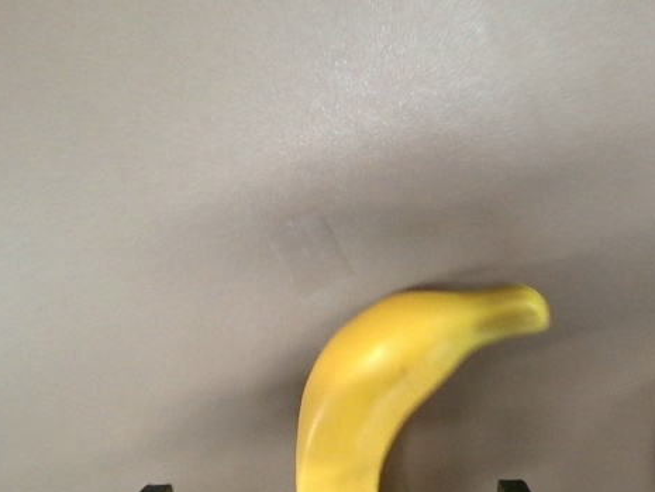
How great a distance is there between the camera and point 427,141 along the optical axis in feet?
0.639

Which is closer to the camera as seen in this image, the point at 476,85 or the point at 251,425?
the point at 476,85

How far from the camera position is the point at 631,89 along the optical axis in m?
0.180

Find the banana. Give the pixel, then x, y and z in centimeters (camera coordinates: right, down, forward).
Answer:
(364,451), at (1.3, 7.1, 18.4)

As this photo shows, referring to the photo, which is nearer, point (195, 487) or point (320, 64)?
point (320, 64)

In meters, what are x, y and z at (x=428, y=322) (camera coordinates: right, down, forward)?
(0.035, 0.026, 0.184)

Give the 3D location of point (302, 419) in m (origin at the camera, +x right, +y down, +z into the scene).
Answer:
(-0.009, 0.063, 0.196)

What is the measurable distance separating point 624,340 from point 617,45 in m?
0.105

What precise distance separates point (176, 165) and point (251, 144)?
30 millimetres

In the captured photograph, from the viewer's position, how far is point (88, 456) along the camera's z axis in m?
0.243

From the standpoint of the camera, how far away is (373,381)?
182 millimetres

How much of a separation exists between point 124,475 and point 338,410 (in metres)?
0.119

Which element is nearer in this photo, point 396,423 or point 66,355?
point 396,423

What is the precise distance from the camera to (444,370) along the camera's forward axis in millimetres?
185

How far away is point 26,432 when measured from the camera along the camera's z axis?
0.245 metres

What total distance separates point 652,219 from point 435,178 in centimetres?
7.9

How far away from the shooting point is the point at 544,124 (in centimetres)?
18.7

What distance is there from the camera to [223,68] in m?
0.202
